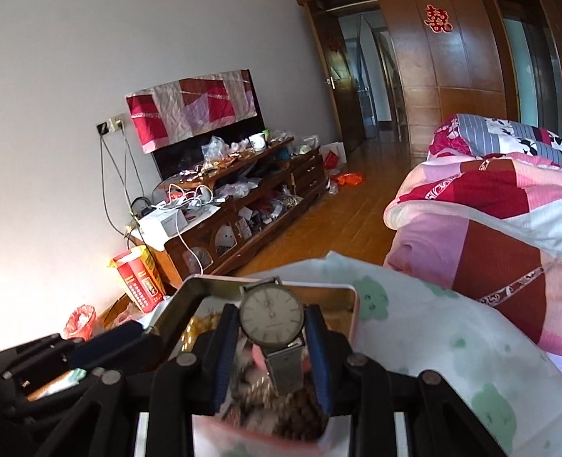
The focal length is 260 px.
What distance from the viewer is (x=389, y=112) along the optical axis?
3464mm

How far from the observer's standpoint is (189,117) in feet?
4.357

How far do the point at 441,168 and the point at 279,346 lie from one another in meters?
0.816

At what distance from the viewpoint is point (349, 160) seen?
2.864 metres

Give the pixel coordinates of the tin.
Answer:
[353,308]

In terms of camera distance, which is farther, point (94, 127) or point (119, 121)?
point (119, 121)

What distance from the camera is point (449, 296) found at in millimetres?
226

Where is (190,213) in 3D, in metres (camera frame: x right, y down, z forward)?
(-0.430, -0.075, 1.163)

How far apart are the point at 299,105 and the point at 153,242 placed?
193.1 cm

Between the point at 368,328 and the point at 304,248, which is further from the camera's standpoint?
the point at 304,248

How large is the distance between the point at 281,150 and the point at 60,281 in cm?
162.5

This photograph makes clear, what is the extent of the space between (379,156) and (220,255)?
2.341 meters

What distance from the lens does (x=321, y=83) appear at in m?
2.607

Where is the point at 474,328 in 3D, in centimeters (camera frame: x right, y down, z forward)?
(19.0, 9.1, 18.0)

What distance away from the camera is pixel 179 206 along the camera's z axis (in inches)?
44.66

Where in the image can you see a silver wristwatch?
(271, 313)

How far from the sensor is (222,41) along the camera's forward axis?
1.571 m

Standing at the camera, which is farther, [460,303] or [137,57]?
[137,57]

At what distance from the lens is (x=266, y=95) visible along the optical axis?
197.0cm
